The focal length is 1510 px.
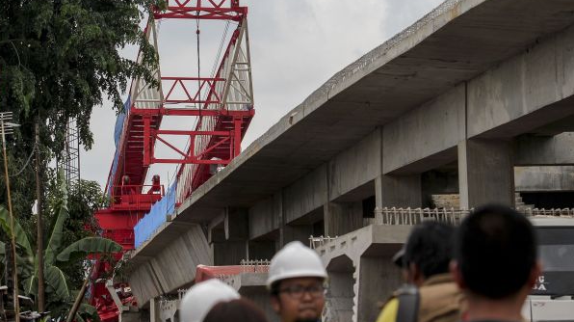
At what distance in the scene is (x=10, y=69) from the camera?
130ft

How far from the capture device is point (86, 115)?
139 ft

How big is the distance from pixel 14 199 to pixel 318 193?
966 cm

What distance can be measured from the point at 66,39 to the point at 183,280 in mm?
23661

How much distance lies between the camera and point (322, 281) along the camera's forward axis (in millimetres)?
6852

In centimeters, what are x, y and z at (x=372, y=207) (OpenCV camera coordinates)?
(259, 142, 4589)

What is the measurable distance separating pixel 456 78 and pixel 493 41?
3.33 meters

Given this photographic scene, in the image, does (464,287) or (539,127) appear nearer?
(464,287)

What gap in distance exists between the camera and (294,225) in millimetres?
49157

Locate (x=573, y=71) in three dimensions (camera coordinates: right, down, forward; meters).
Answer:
(4.89, -1.52, 25.74)

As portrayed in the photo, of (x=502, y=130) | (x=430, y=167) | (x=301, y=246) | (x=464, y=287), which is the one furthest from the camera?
(x=430, y=167)

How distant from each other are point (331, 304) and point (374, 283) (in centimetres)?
337

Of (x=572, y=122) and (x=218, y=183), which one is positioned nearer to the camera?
(x=572, y=122)

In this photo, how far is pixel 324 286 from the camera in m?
6.90

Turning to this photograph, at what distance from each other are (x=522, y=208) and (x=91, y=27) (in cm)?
1521

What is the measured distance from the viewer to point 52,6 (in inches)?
1577

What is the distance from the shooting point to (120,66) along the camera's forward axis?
42501 millimetres

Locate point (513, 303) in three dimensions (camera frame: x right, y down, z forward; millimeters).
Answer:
(697, 437, 4638)

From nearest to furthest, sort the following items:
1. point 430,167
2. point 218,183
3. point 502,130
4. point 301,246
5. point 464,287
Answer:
1. point 464,287
2. point 301,246
3. point 502,130
4. point 430,167
5. point 218,183

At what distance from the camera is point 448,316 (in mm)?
6282

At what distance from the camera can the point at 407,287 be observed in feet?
20.8

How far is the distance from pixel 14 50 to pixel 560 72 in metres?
18.9
